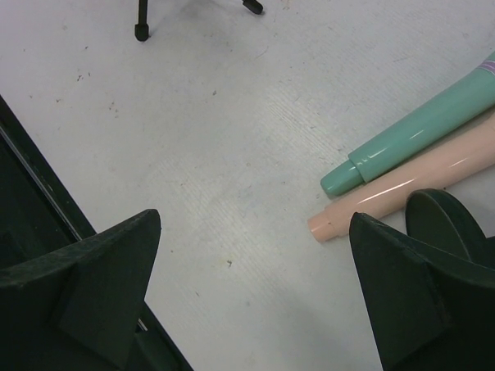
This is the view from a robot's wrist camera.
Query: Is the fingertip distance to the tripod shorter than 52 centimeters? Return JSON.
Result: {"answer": true}
